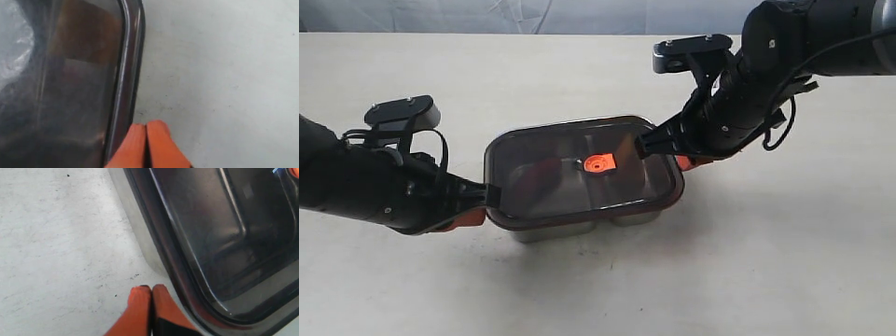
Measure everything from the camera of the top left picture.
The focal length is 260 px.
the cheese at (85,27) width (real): 0.046 m
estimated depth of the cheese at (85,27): 0.190 m
